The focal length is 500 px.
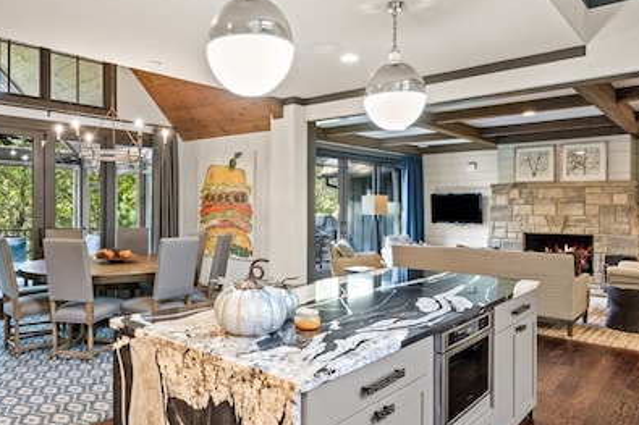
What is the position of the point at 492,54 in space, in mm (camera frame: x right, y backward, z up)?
(1408, -4337, 1311)

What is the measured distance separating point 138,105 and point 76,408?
186 inches

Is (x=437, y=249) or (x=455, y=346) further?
(x=437, y=249)

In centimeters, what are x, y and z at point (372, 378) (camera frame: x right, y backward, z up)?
(17, -167, -55)

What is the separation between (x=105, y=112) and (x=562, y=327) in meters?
6.07

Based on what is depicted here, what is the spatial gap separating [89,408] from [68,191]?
12.5ft

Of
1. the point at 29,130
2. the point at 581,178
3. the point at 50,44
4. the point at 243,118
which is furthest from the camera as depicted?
the point at 581,178

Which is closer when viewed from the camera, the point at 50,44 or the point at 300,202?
the point at 50,44

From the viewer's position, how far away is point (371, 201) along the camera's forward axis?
908 centimetres

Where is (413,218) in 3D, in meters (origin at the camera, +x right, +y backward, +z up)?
(1.95, -10.94, -0.14)

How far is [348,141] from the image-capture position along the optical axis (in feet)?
28.6

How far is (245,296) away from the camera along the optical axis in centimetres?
178

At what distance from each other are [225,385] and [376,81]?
1907 millimetres

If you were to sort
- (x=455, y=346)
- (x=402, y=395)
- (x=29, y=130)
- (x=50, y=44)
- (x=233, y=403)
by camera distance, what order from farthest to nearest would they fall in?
(x=29, y=130) > (x=50, y=44) > (x=455, y=346) > (x=402, y=395) > (x=233, y=403)

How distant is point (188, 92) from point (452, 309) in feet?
17.5

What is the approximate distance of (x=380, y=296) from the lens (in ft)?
8.54

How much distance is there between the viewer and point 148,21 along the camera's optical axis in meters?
3.33

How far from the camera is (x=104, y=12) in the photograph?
123 inches

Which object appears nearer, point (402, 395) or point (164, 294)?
point (402, 395)

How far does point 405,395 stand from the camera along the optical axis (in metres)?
1.85

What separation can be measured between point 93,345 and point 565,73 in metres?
4.60

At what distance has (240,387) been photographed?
1499mm

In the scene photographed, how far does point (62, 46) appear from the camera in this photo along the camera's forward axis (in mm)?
3787
